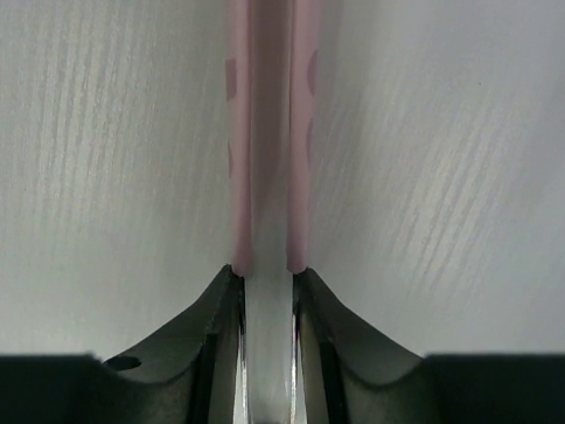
Checking: how far is the point at x=409, y=398 from my camera right now in m? Reply in plain English. The camera is 0.042 metres from the point at x=409, y=398.
What's the 3D distance the point at x=105, y=249 to the point at x=321, y=362 in m? Reply in plain English. Looks like 0.090 metres.
Range to the point at x=257, y=154 in m? Reply in plain English. I'd estimate 0.138 metres.
Camera-to-point at x=9, y=119 range in m? Reply in plain English. The point at x=9, y=119 sits about 0.130 metres away.
The point at x=9, y=119 from the point at x=67, y=35, distance in m? Reply in plain English. 0.030 metres
is the point at x=321, y=362 more distant from the lens than the point at x=67, y=35 No.
